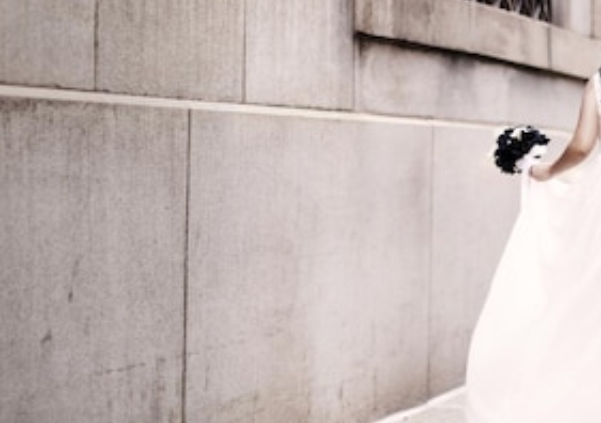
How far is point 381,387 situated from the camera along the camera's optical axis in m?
8.21

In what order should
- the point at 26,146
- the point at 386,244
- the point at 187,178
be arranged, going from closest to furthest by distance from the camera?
the point at 26,146
the point at 187,178
the point at 386,244

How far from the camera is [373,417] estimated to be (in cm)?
812

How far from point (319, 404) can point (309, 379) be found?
0.18 meters

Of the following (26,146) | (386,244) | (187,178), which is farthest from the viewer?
(386,244)

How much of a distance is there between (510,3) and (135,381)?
5.37m

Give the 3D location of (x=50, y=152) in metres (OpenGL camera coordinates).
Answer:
(-0.80, 0.19, -5.44)

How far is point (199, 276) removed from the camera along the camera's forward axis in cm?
641

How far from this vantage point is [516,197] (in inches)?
405

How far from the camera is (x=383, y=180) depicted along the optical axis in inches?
321

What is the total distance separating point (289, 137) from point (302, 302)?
0.72 metres

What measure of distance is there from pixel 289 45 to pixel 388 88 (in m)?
1.17

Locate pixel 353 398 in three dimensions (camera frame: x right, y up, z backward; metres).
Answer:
(0.25, -0.87, -7.87)

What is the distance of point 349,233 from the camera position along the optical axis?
7.78 m

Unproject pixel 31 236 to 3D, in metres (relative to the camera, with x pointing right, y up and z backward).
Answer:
(-0.84, -0.08, -5.35)

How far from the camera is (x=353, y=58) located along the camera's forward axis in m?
7.82

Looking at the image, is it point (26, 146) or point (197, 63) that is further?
point (197, 63)

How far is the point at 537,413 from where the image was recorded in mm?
6963

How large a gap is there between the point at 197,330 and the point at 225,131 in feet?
2.57

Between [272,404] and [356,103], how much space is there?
1.61 metres

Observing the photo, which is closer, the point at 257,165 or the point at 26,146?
the point at 26,146

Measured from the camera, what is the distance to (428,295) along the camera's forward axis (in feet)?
28.8

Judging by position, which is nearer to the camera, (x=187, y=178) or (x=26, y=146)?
(x=26, y=146)
